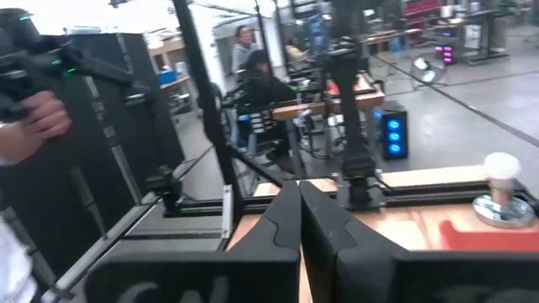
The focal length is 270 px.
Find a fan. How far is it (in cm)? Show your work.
Pixel: (427, 70)
Endpoints: (410, 73), (445, 67)
Size in the image = √((445 - 410)² + (73 - 67)²) = 36 px
Actual size ≈ 60.2 cm
Distance = focal length · actual size / size in the image = 270 · 60.2 / 36 = 451.5 cm
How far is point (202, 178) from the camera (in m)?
3.401
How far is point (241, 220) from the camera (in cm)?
83.1
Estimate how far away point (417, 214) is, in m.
0.684
